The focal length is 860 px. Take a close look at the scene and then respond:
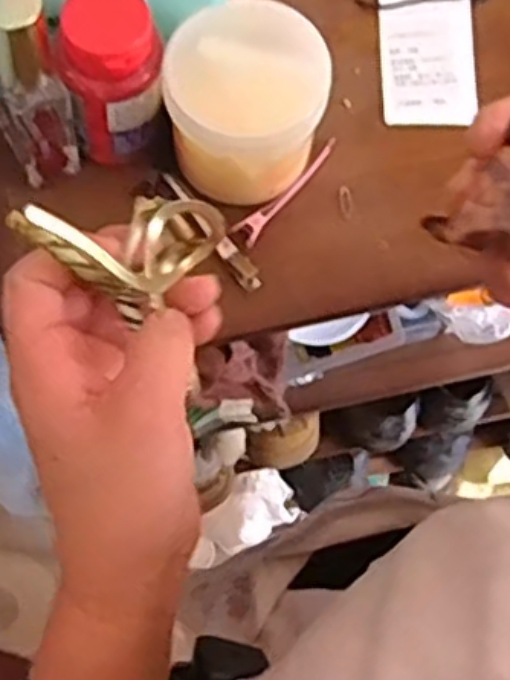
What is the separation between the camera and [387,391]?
630 millimetres

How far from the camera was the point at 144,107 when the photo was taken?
436 millimetres

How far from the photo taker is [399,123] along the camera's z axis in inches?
19.73

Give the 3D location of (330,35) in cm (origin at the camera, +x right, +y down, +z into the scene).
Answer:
(4.3, -17.7, 52.0)

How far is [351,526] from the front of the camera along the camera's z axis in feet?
1.690

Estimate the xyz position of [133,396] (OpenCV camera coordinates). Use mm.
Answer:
(-43, 20, 298)

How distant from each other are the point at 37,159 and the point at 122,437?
217 mm

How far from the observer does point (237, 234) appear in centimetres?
46.5

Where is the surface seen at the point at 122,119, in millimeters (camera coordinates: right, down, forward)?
(-67, -110, 437)

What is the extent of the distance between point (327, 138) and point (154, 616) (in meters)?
0.291

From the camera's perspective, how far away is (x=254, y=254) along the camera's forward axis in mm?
465

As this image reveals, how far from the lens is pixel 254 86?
0.434 m

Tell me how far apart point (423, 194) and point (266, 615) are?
24.4 cm

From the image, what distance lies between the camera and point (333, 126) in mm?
495

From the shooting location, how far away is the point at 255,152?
43.1 centimetres
